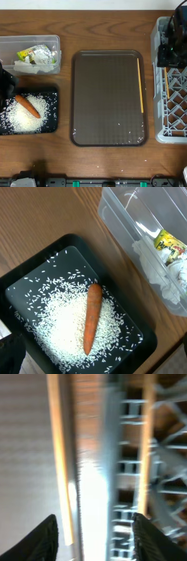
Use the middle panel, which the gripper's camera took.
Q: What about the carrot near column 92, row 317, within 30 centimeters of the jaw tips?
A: Yes.
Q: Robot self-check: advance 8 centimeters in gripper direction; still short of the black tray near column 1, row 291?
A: Yes.
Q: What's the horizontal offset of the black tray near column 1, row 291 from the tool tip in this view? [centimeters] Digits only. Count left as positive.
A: 17.9
